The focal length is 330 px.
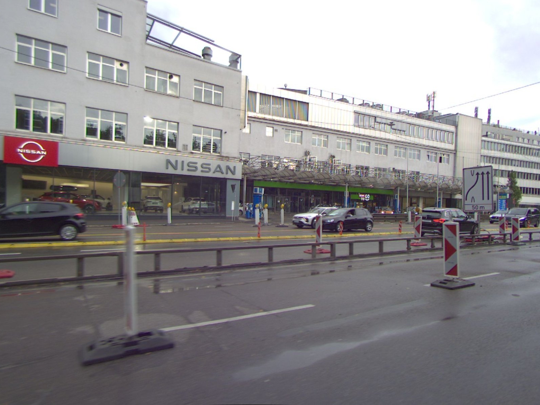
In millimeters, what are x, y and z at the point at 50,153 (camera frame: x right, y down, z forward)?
(-14988, -3231, 21859)

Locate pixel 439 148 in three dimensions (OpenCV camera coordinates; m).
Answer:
(31.76, -9.75, 64.43)

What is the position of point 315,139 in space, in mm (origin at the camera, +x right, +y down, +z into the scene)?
(6675, -8979, 50129)

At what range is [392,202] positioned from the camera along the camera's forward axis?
49.5m

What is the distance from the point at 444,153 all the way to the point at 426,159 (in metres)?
12.1

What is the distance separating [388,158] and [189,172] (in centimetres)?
4019

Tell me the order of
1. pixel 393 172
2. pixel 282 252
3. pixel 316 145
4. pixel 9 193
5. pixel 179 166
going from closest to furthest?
pixel 282 252 < pixel 9 193 < pixel 179 166 < pixel 316 145 < pixel 393 172

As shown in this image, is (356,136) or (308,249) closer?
(308,249)

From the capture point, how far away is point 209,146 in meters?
29.8

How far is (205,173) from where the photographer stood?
2945cm

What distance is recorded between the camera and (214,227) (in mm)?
18334

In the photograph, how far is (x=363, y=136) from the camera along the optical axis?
179 ft

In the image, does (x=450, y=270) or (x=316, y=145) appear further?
(x=316, y=145)

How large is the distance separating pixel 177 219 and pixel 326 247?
16533 mm

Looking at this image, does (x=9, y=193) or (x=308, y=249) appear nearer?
(x=308, y=249)

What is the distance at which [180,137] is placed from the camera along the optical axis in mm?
27930

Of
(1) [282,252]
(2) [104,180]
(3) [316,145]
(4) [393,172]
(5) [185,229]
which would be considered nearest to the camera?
(1) [282,252]

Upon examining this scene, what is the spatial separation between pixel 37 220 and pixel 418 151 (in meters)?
61.8

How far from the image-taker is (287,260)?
8931 mm

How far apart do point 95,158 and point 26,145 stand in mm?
4174

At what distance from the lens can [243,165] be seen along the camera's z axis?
115 ft

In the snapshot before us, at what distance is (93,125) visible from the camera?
1014 inches

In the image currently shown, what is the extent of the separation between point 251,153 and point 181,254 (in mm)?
35711
